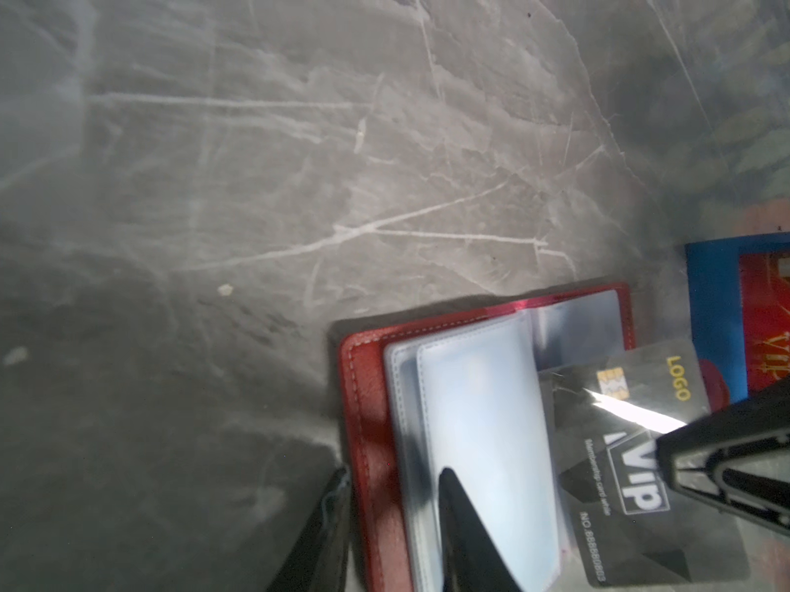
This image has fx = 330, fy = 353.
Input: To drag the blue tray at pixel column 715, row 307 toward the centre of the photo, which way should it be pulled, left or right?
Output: Left.
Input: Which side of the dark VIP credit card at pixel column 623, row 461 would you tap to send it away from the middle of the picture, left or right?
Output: Left.
